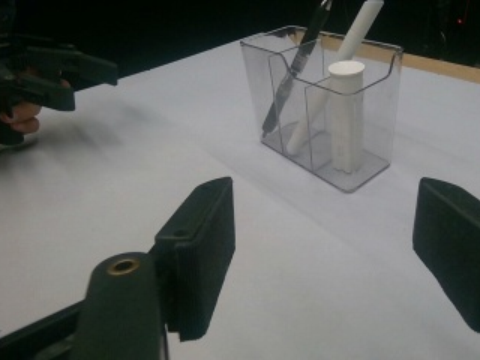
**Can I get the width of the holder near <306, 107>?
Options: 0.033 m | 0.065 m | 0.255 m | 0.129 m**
0.129 m

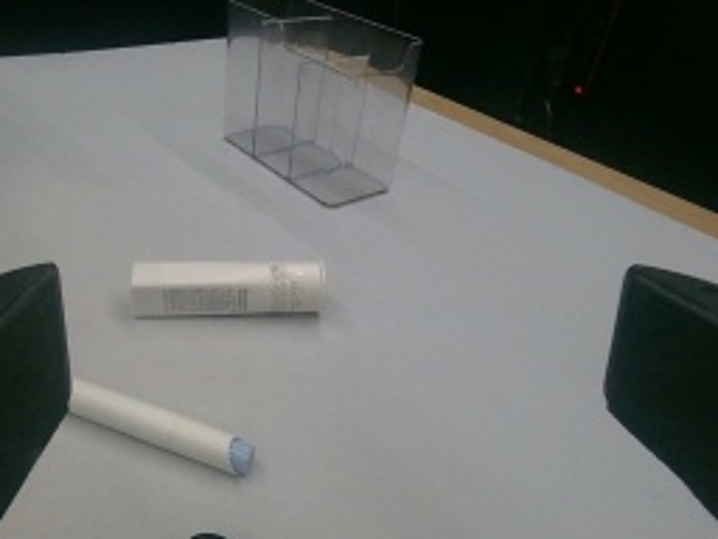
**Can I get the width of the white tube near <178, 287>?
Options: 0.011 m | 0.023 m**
0.023 m

